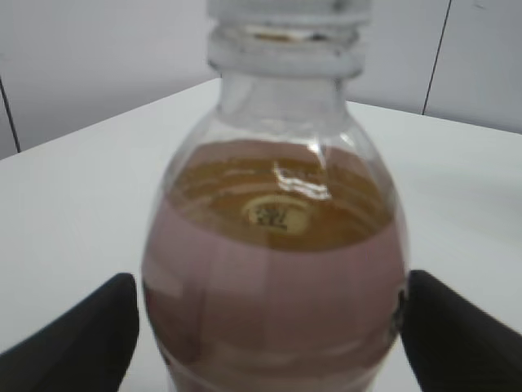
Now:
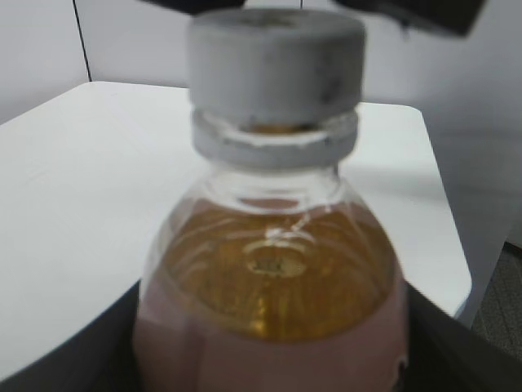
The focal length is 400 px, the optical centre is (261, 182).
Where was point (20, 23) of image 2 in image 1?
[172, 17]
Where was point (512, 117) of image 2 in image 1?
out of view
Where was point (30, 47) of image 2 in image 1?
[176, 40]
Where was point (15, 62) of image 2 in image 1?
[162, 52]
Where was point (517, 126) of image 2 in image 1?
out of view
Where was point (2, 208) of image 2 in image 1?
[139, 175]
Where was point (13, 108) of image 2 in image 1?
[153, 92]
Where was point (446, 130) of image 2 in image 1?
out of view
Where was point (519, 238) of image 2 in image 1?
out of view
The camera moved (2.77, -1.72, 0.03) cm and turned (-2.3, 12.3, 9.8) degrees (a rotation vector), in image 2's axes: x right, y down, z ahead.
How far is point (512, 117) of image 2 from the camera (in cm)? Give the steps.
Match in image 1: out of view, so can't triangulate
Depth ≈ 56.8 cm
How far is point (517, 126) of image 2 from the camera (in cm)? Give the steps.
Match in image 1: out of view, so can't triangulate
Depth ≈ 57.3 cm
